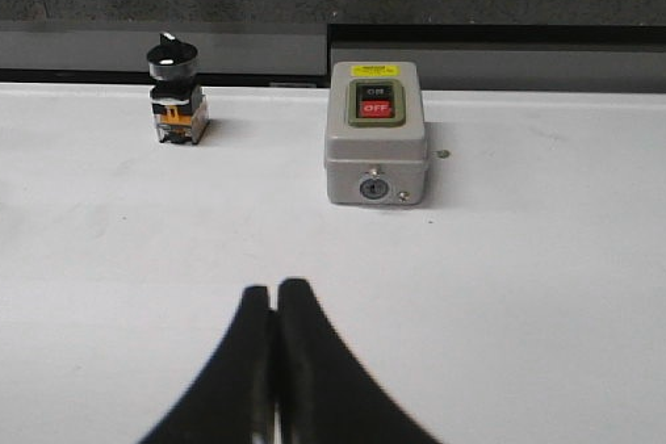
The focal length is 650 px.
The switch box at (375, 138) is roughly 5.5cm across.
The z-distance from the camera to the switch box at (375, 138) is 36.2cm.
